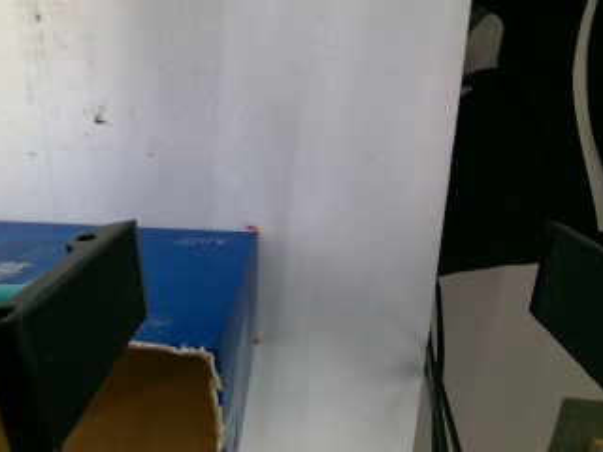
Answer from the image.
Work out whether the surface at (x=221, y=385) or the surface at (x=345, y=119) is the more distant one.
The surface at (x=345, y=119)

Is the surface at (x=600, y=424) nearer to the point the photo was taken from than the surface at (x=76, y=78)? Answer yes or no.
No

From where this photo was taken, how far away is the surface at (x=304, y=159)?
30.1 cm

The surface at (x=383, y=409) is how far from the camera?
35.7 cm

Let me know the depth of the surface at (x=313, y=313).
33.2 cm

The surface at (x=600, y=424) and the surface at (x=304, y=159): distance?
137.9 cm

